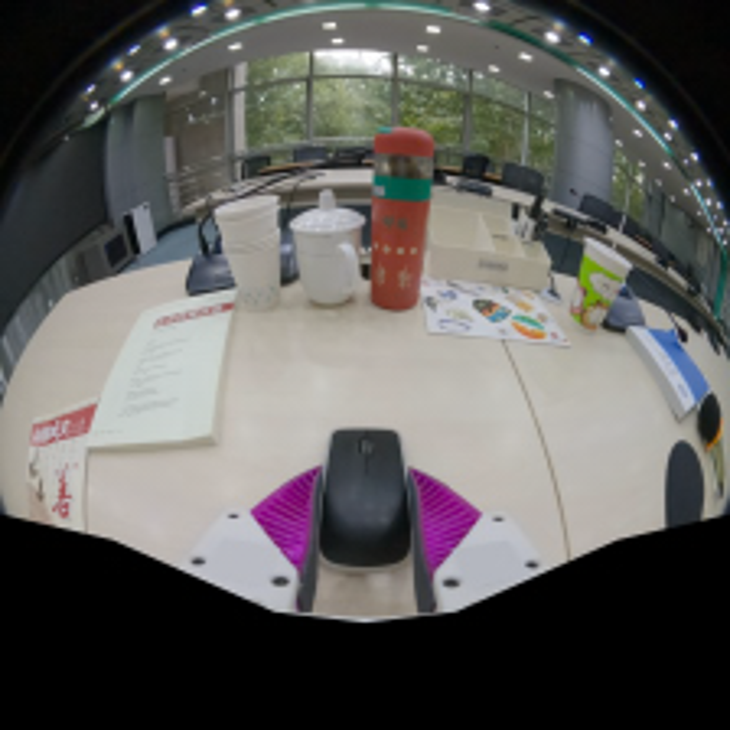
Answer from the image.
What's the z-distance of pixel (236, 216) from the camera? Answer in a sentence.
I'd estimate 10.1 in.
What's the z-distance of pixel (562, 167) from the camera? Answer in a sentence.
I'd estimate 95.4 in.
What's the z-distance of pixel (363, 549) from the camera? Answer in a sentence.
I'd estimate 4.6 in.
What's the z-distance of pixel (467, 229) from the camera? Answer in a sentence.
I'd estimate 16.5 in.
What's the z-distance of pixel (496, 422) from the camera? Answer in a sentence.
I'd estimate 9.2 in.
